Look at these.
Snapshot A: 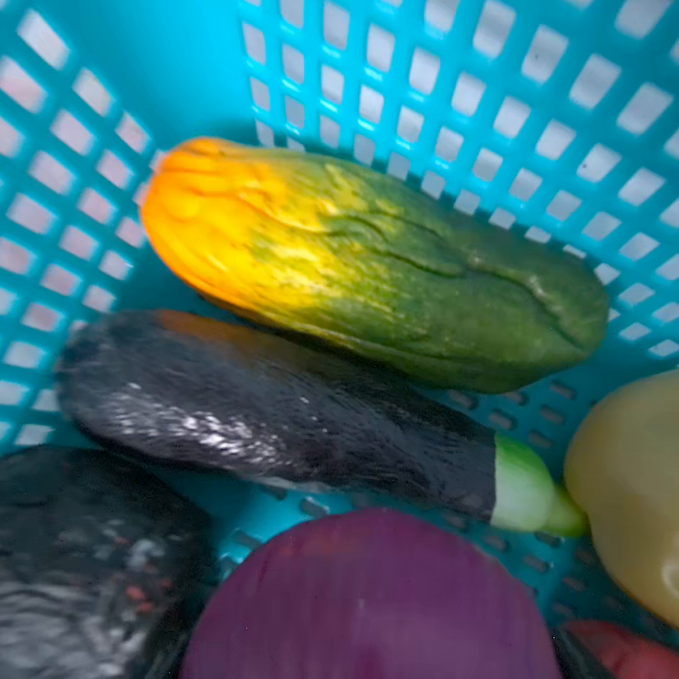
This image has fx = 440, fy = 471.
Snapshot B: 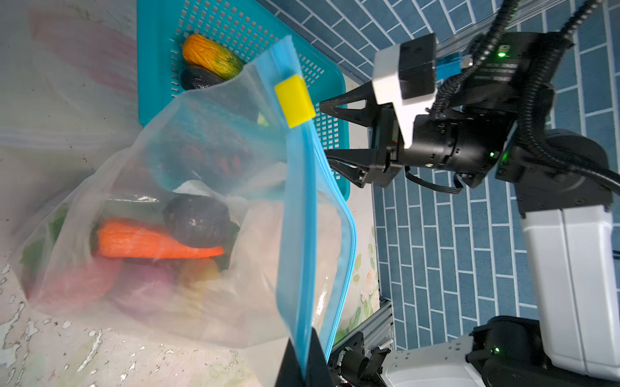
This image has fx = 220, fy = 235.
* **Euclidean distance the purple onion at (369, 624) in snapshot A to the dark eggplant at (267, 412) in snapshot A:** 5.9 centimetres.
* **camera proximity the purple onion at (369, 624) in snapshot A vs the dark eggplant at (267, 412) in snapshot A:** The purple onion.
